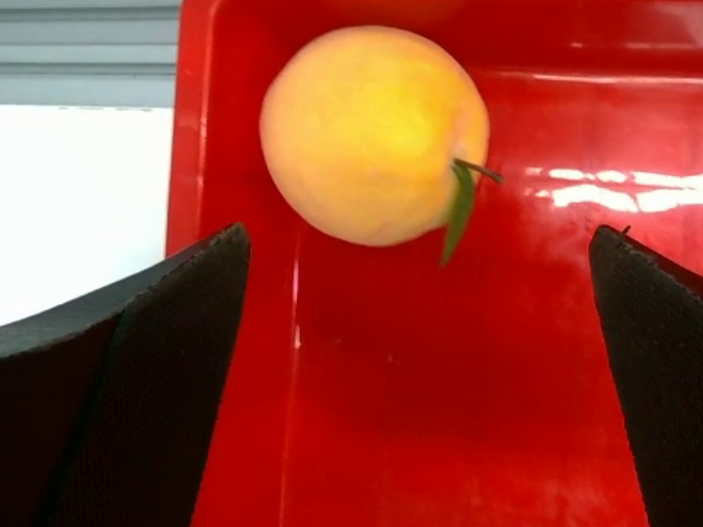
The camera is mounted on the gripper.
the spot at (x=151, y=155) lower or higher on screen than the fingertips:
higher
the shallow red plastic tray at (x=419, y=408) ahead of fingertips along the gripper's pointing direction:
0.3 inches
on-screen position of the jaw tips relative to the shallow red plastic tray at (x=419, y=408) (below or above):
above
